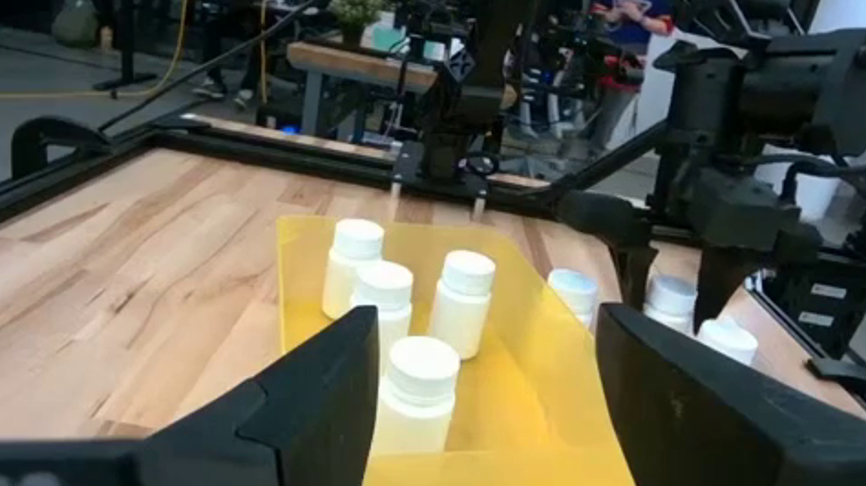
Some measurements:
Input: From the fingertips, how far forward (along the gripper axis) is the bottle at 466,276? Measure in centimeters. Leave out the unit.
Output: 27.3
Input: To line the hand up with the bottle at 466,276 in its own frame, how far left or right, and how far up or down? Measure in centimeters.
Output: 0.6 to the right and 11.3 down
